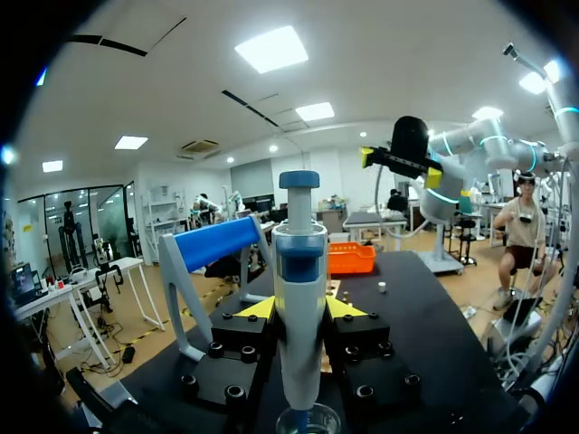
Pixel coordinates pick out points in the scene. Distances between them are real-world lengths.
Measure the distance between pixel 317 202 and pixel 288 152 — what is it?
1.739 metres

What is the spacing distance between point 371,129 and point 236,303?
456.9 cm

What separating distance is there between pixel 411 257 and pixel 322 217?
3.677m

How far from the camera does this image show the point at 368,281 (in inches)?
24.30

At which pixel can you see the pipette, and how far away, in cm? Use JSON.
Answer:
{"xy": [298, 262], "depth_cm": 8.5}

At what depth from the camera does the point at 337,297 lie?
1.786 feet

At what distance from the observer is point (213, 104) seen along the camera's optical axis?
85.29 inches

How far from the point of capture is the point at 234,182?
6.362 metres

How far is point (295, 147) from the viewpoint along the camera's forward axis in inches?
198.50

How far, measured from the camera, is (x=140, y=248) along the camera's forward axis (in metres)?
4.096

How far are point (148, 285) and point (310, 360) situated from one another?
3.620 m

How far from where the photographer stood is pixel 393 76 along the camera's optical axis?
1770 mm

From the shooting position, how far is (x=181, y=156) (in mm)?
3930

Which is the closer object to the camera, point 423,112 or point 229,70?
point 229,70

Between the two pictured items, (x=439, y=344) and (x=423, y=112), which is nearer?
(x=439, y=344)

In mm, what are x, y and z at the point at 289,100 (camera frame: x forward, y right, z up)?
(2554, -147, 1978)

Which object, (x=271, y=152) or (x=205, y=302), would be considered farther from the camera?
(x=271, y=152)

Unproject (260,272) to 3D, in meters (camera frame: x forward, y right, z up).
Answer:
(2.811, -0.592, -0.697)
